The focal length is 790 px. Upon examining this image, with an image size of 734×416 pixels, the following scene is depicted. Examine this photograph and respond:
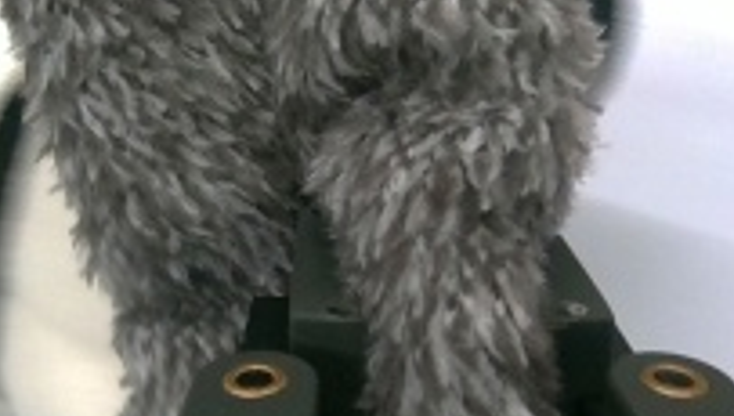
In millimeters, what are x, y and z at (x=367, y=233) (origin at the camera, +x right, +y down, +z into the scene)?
(0, 3, 84)

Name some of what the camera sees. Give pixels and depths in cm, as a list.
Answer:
- grey fuzzy cloth (348,48): 8.8 cm

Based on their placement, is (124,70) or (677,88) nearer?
(124,70)

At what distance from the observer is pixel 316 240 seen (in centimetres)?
9.2

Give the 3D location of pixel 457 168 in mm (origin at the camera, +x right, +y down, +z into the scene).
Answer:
(9, -4, 82)

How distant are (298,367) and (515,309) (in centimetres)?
2.2

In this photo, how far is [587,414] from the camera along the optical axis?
79mm

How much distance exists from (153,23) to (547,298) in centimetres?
5.7

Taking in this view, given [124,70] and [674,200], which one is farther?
[674,200]

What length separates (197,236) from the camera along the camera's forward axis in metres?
0.100

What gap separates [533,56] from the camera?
0.271ft

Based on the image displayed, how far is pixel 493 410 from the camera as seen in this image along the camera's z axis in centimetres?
7.5

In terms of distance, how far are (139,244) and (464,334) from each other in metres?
0.045

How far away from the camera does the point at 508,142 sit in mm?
82

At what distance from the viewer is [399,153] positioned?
0.084m

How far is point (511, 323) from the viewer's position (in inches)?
3.07

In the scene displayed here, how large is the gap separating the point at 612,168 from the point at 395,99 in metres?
0.188

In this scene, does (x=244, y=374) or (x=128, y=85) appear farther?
(x=128, y=85)
